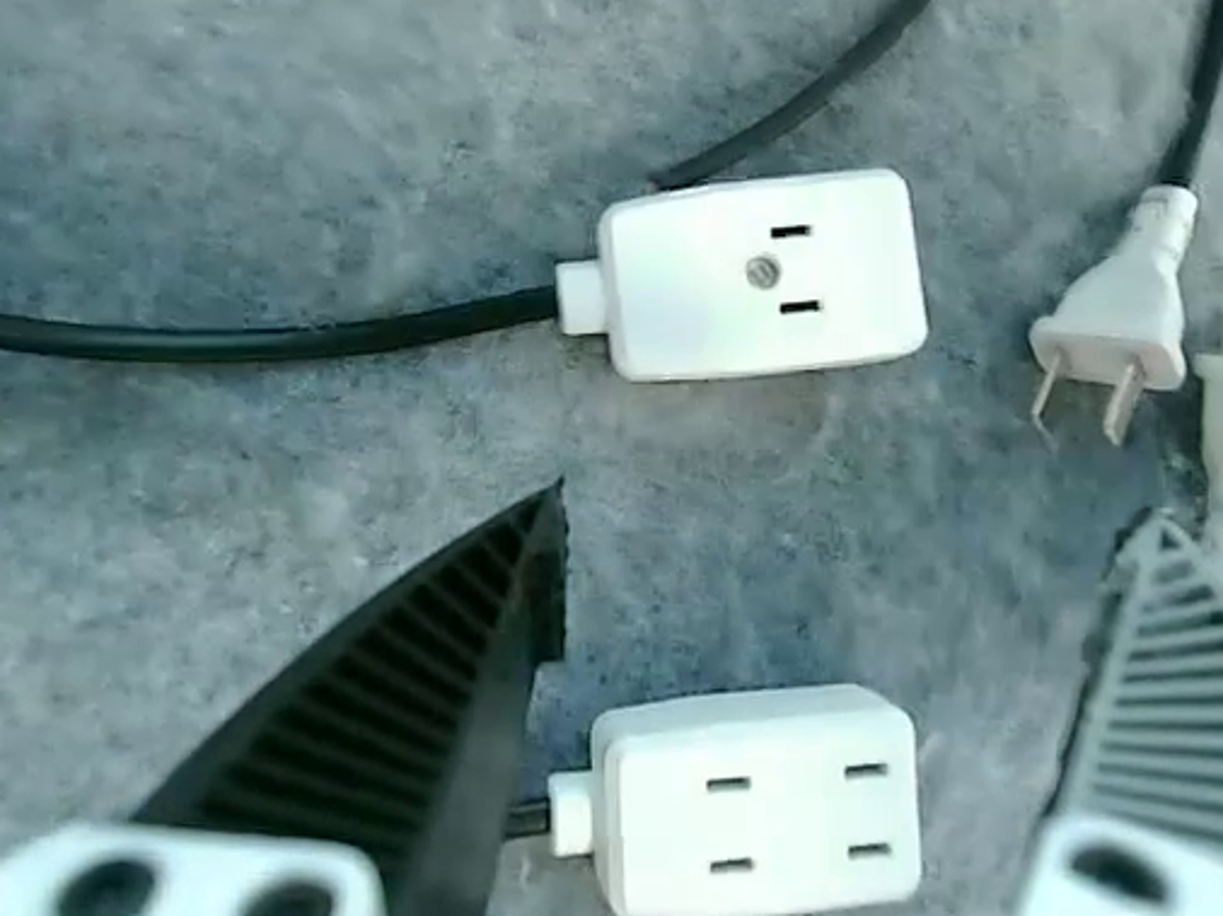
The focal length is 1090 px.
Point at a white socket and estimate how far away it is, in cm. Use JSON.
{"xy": [740, 806], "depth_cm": 16.2}
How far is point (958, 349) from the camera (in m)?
0.202
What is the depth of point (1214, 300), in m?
0.200
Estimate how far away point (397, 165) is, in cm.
21.1
